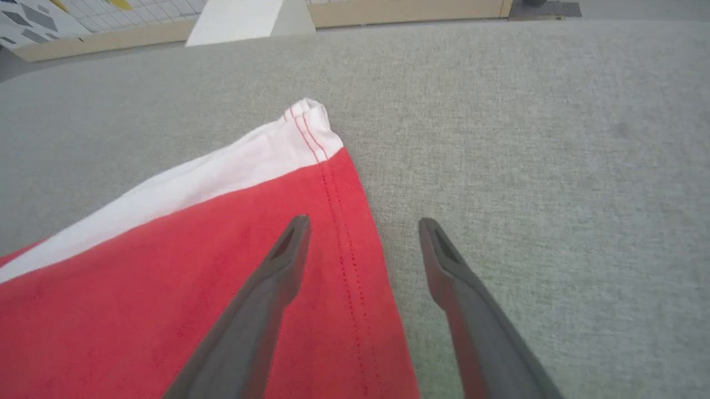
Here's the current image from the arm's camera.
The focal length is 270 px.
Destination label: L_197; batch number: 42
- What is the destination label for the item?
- L_197
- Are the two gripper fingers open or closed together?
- The two gripper fingers are open, with a gap between their tips.
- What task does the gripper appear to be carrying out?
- The gripper appears to be handling a piece of fabric, possibly to grasp or fold it.
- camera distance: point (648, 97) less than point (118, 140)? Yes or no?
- Yes.
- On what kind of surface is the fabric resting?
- The fabric is resting on a flat, plain grey surface.
